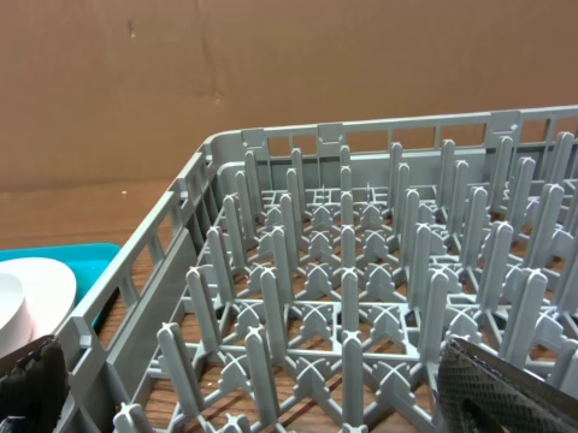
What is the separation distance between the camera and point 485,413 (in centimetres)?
8.3

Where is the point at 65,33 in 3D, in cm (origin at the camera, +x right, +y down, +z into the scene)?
(-31.8, -26.2, 52.3)

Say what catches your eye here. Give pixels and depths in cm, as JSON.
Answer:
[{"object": "rack", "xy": [375, 277], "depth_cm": 34.0}, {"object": "plate", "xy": [60, 283], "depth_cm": 37.7}]

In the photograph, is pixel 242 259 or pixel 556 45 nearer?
pixel 242 259

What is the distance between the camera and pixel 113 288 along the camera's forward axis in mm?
254

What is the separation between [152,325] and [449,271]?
0.246 metres

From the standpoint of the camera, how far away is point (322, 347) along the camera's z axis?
0.308 metres

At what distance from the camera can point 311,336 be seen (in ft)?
1.012

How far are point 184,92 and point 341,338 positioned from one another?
0.426 metres

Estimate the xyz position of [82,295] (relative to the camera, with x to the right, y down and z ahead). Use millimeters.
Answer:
(-216, 83, 389)

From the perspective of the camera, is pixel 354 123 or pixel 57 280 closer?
pixel 57 280

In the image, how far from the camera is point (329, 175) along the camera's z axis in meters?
0.495

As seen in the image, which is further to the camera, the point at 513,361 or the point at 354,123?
the point at 354,123

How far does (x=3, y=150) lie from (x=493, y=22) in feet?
2.506

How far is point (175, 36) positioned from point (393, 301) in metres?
0.443

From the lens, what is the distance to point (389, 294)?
1.113ft

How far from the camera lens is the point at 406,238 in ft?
1.199

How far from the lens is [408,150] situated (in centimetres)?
47.3
